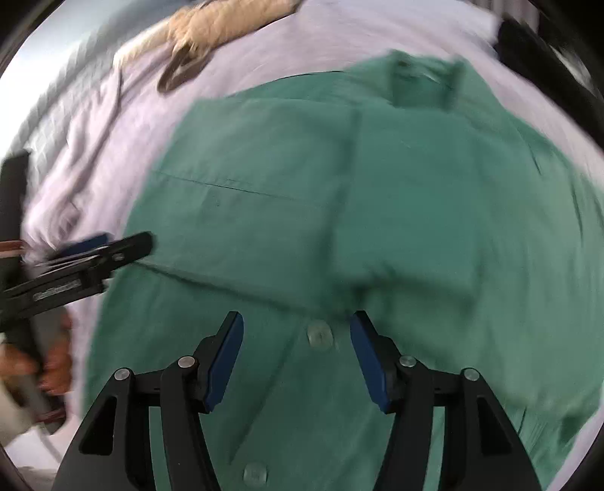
(1) Which is farther out, the point at (384,358) or the point at (253,69)?
Solution: point at (253,69)
(2) How far away does the point at (185,235) sit from the point where this was shot? Measure in inches. Digits only.
Solution: 7.8
(3) Is the point at (163,126) further back in the scene than the point at (203,229)?
Solution: Yes
(4) What depth does the camera see the point at (136,362) at? Measure in inches. Digits only.
Solution: 6.6
(5) please estimate depth for the point at (199,276)
Measure in inches. Digits only.
Solution: 7.2
(6) How far is the point at (185,235) from the point at (203,229)? Measure in inches. Digits only.
Solution: 0.8
(7) Quick check: how far is the point at (384,358) from the point at (253,69)? Measure in inches. Digits only.
Solution: 16.6
(8) how far the point at (163,126) from the point at (136,362)
Measure in inches. Digits only.
Solution: 15.3
